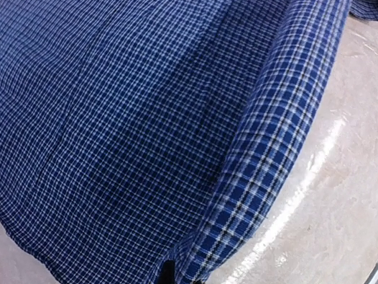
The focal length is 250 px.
**I'm wondering how far the plaid shirt at (80, 179) is from the spot at pixel (325, 6).**
209 millimeters.

**Would the spot at pixel (210, 70) be more than 120 millimeters from the camera in this shot?**
Yes.

**Does the spot at pixel (325, 6) appear closer to the camera than the plaid shirt at (80, 179) in this picture?**
Yes.

**Estimate the distance from the camera to the spot at pixel (344, 260).**
200 millimeters.

